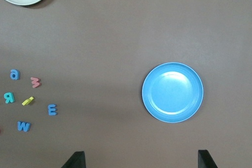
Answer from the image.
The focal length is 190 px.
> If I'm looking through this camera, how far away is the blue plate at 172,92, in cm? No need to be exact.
Its depth is about 63 centimeters.
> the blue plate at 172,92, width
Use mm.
Close to 198 millimeters.
